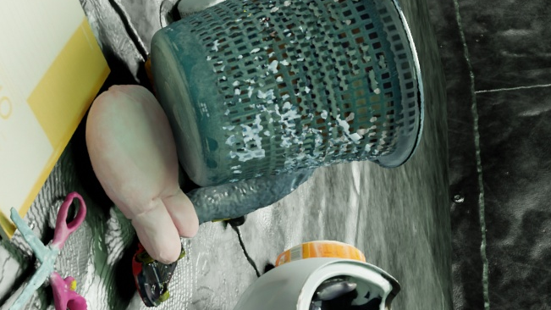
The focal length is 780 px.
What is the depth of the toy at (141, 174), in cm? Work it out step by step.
Edges: (112, 85), (166, 264)
Actual size ≈ 16.4 cm
Size in pixels = √((166 - 112)² + (264 - 85)²) = 187 px
Distance from the camera = focal length · actual size / size in pixels = 780 · 16.4 / 187 = 68.4 cm
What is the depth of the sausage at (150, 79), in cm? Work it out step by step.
Edges: (145, 60), (188, 189)
Actual size ≈ 14.2 cm
Size in pixels = √((188 - 145)² + (189 - 60)²) = 136 px
Distance from the camera = focal length · actual size / size in pixels = 780 · 14.2 / 136 = 81.4 cm
